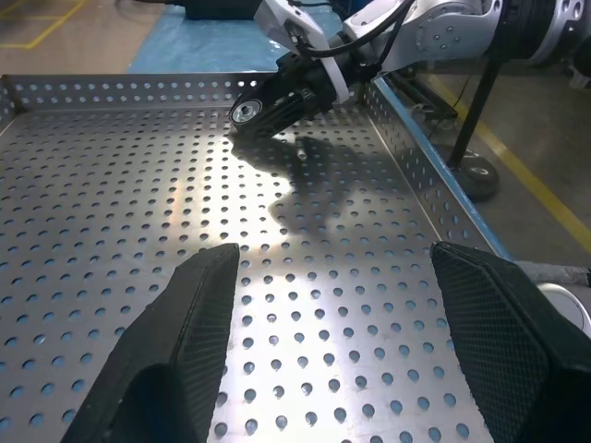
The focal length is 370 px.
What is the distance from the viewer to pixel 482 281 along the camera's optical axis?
79 millimetres

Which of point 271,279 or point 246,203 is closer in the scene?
point 271,279

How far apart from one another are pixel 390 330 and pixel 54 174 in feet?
1.021

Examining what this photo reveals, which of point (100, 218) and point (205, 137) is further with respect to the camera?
point (205, 137)

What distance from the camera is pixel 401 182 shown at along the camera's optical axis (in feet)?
1.070

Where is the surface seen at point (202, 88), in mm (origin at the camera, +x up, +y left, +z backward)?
(156, 107, -414)

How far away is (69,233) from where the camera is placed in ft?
0.885

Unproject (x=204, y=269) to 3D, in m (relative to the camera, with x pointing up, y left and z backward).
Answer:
(-0.011, 0.021, -0.085)

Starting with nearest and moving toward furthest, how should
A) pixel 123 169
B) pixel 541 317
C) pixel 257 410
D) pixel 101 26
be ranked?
pixel 541 317, pixel 257 410, pixel 123 169, pixel 101 26

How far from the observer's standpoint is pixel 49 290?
0.762 feet

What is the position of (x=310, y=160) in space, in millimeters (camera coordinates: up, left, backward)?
(61, -14, -348)

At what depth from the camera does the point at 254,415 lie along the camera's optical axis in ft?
0.594

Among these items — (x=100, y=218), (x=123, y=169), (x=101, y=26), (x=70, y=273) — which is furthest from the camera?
(x=101, y=26)

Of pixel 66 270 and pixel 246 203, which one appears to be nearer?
pixel 66 270

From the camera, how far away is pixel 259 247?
0.869 feet

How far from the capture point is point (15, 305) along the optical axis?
0.224m

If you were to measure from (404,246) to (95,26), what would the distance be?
0.684 m

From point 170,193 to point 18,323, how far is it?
0.140 m

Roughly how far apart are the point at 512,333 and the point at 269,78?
1.118 feet

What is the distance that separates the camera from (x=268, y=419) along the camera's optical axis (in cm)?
18.0

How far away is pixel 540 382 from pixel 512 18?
1.098 ft

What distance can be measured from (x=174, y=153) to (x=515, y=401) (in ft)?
1.119

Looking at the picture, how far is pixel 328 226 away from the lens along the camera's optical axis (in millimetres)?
281
